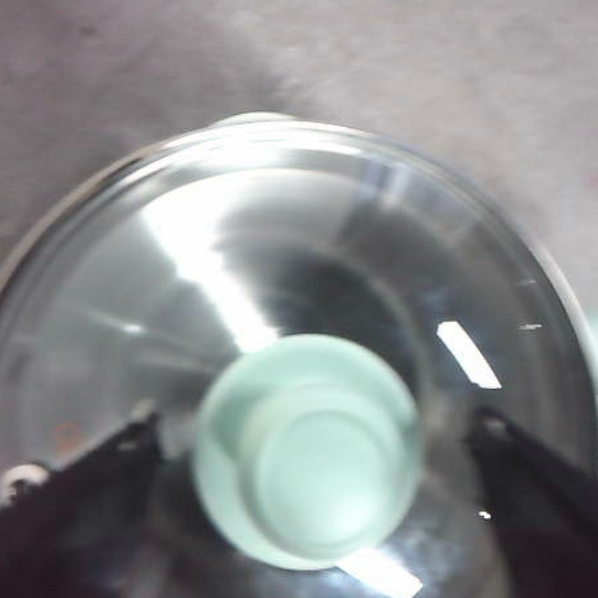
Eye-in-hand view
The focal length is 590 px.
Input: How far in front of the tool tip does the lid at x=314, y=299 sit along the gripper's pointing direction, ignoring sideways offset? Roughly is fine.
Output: Approx. 4 cm.
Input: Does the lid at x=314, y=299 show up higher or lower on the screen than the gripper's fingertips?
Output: The lid at x=314, y=299 is higher in the picture.
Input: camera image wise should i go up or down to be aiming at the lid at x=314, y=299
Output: In the picture, up.
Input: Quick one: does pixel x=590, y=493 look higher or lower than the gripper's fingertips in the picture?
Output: Pixel x=590, y=493 is lower in the picture.
